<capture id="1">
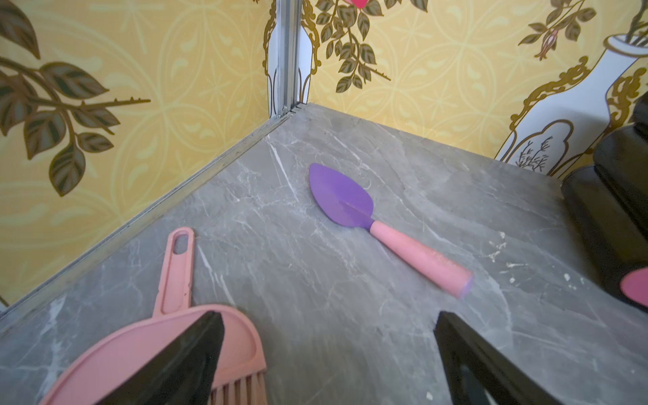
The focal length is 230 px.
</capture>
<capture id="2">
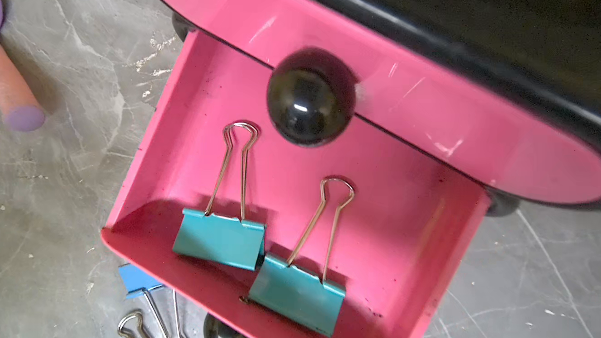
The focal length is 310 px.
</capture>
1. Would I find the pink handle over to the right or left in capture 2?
left
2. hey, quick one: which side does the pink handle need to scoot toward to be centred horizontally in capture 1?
left
